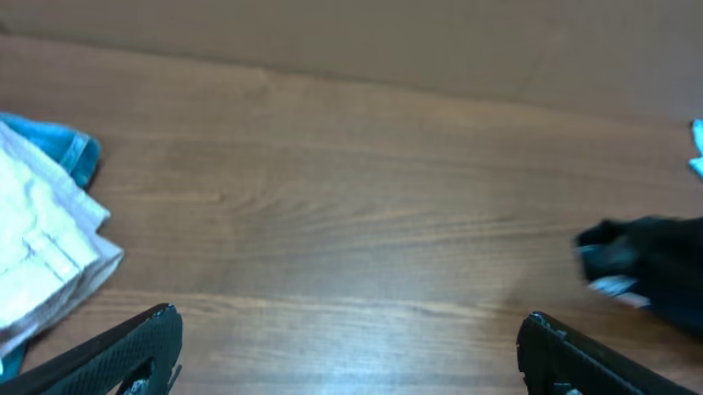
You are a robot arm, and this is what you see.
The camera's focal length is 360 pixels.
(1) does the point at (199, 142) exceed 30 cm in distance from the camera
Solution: yes
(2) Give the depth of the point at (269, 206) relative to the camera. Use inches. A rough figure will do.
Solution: That's 17 in.
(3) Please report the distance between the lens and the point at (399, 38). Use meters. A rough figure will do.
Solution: The camera is 0.54 m from the point at (399, 38).
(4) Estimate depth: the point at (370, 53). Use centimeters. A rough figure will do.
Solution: That's 55 cm.
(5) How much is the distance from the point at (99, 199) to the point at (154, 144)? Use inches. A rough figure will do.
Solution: ~4 in
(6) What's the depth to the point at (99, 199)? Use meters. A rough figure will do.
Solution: The camera is 0.39 m from the point at (99, 199).
